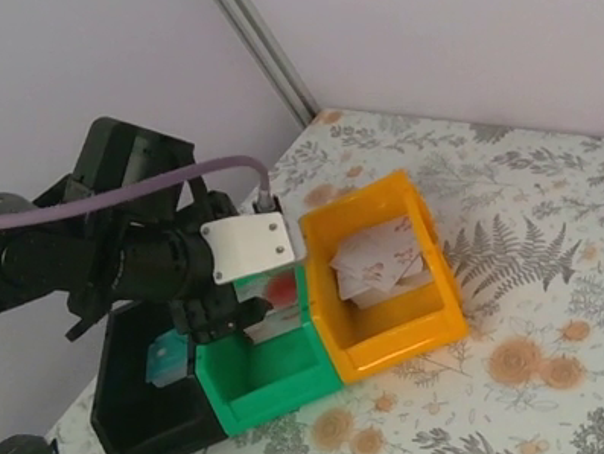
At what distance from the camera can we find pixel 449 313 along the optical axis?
54.0 cm

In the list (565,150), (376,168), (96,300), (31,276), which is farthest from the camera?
(376,168)

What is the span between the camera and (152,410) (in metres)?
0.695

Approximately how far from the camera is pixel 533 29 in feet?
1.955

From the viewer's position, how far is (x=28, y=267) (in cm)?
41.0

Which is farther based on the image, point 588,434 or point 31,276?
point 588,434

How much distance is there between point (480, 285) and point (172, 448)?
326 millimetres

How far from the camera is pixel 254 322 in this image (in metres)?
0.560

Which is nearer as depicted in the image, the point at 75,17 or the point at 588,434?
the point at 588,434

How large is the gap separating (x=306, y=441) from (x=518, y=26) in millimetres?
432

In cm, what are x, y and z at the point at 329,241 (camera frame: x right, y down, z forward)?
(3.0, 1.5, 67.8)

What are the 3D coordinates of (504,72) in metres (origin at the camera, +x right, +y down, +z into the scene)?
(0.211, -0.160, 0.665)

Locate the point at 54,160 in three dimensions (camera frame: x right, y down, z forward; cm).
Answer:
(-28.3, -7.6, 77.6)

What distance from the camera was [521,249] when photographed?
603 mm

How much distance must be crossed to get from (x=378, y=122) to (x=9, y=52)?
43.8cm

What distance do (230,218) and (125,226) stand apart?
0.291 ft

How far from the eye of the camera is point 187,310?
0.545 m

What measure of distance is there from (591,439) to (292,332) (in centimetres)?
31.6

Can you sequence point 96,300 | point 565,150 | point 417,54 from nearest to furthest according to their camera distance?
point 96,300 → point 565,150 → point 417,54

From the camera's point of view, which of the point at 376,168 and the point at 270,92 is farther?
the point at 270,92

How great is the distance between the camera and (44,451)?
3.76 inches

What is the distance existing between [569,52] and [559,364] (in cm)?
28.8

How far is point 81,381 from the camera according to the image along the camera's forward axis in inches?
33.57
